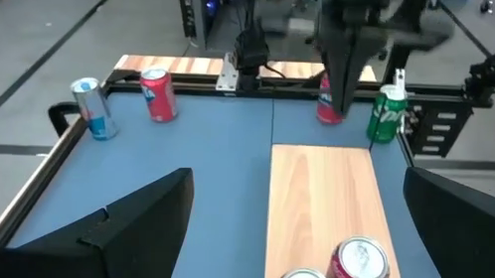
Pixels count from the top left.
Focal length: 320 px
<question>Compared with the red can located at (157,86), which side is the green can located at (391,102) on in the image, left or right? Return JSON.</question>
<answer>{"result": "right"}</answer>
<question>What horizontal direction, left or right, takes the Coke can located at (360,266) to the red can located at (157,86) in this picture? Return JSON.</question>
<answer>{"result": "left"}</answer>
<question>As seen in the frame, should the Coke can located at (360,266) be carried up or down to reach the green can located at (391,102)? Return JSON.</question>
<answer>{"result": "up"}</answer>
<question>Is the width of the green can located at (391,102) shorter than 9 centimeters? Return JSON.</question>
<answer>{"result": true}</answer>
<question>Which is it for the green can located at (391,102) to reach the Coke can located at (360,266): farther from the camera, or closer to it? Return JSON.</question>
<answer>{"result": "closer"}</answer>
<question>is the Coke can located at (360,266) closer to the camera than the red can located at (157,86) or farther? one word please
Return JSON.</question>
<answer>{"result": "closer"}</answer>
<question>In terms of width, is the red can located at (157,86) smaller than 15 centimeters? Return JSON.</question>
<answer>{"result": true}</answer>
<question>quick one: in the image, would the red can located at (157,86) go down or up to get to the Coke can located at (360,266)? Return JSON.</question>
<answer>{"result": "down"}</answer>
